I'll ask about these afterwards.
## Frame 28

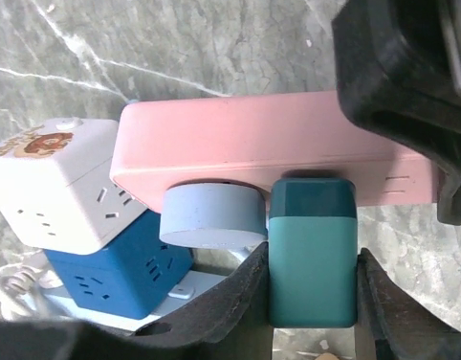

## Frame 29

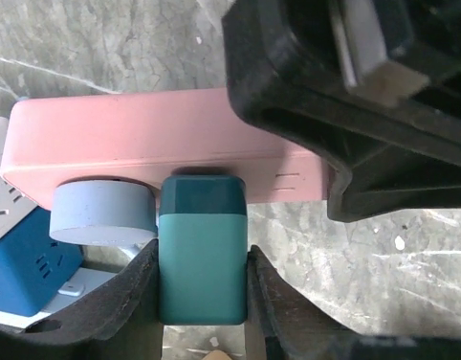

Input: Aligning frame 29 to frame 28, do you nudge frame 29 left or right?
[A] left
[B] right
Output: B
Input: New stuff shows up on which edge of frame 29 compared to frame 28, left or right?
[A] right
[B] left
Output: A
